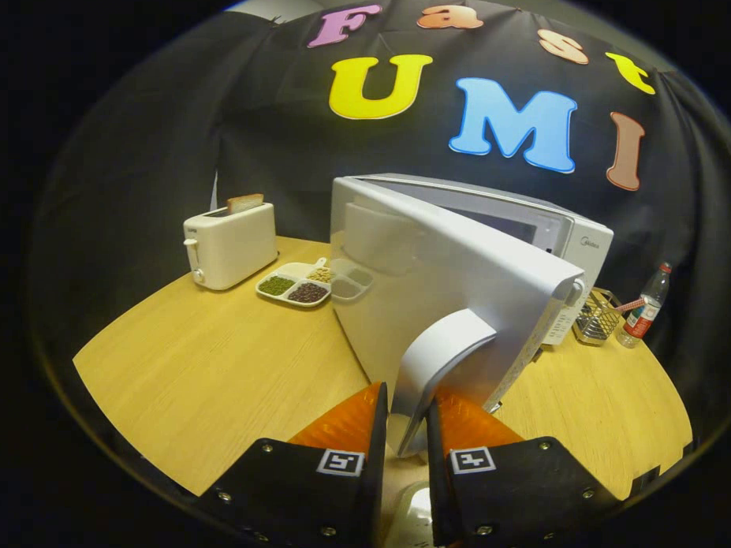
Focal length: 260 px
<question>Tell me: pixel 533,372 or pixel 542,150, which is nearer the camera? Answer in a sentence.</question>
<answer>Pixel 533,372 is nearer the lens.</answer>
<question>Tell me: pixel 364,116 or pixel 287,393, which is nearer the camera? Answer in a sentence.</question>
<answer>Pixel 287,393 is nearer the lens.</answer>
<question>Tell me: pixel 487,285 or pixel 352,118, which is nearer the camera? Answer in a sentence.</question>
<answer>Pixel 487,285 is nearer the lens.</answer>
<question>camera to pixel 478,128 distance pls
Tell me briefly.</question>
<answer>About 52.2 centimetres.</answer>
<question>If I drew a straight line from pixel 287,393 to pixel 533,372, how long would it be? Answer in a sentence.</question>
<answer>It's about 33.4 centimetres.</answer>
